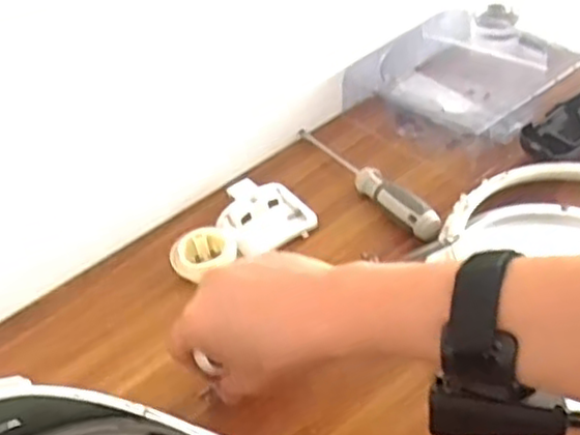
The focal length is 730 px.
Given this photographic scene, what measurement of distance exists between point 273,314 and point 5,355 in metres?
0.27

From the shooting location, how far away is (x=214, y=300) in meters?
0.43

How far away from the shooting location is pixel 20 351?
0.56 m

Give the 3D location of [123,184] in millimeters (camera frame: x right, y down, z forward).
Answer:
(-243, -48, 1061)

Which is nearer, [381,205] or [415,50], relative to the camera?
[381,205]

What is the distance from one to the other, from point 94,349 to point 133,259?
90 millimetres

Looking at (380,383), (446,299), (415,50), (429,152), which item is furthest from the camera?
(415,50)

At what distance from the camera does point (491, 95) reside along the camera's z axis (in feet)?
2.42

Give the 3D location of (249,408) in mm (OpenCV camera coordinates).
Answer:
(-28, 130, 494)

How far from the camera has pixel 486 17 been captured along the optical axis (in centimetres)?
78.1

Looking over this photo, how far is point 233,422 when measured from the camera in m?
0.49

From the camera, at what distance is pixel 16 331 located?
1.905 ft

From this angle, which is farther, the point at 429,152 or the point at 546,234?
the point at 429,152

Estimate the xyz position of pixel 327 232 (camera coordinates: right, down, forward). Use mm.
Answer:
(32, 13, 618)

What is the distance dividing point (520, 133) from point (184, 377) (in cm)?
36.3

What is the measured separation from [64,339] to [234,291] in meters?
0.21

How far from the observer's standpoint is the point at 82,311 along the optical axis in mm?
581

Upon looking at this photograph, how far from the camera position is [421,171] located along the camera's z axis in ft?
2.18

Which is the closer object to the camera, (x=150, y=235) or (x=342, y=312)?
(x=342, y=312)

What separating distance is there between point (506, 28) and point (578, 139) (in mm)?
173

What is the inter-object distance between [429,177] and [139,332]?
289 millimetres

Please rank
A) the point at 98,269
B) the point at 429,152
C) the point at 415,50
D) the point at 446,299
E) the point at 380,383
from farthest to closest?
the point at 415,50 → the point at 429,152 → the point at 98,269 → the point at 380,383 → the point at 446,299

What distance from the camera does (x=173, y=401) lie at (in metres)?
0.51
